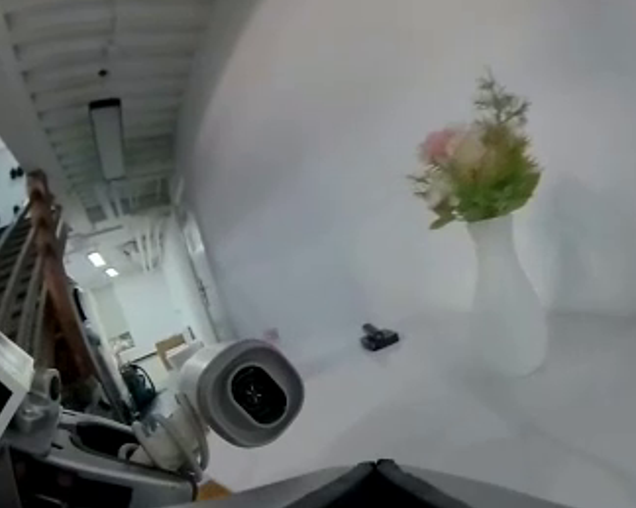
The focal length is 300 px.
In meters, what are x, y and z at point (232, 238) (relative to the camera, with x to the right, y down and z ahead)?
(-0.542, -0.106, 1.926)

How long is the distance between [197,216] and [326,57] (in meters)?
2.103

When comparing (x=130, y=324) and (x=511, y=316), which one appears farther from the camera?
(x=130, y=324)

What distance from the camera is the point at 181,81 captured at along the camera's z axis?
219.8cm

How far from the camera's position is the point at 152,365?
3909 mm

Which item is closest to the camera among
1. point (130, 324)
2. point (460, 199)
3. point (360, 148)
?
point (460, 199)

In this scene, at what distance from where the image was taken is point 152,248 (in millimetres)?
4250

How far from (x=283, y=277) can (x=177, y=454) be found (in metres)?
1.228

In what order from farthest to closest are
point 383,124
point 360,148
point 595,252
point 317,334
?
point 317,334, point 360,148, point 383,124, point 595,252

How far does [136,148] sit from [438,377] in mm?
3412

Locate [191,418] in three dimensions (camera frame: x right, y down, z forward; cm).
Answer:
(-9.7, 11.5, 19.2)

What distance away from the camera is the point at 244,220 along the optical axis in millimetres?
1674

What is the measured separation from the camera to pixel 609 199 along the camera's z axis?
336 mm

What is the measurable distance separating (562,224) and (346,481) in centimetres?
53.9

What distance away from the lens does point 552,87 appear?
383mm

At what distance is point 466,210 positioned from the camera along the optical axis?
0.995ft

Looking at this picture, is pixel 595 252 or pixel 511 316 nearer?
pixel 511 316

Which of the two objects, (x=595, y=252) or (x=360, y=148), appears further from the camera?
(x=360, y=148)

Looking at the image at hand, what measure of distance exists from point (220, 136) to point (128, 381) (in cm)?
292.1

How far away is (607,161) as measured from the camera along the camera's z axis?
33.1cm

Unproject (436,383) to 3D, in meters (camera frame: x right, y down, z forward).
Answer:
(0.158, 0.172, 0.349)

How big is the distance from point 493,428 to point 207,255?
2.735 meters

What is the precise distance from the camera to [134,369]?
320.0 centimetres
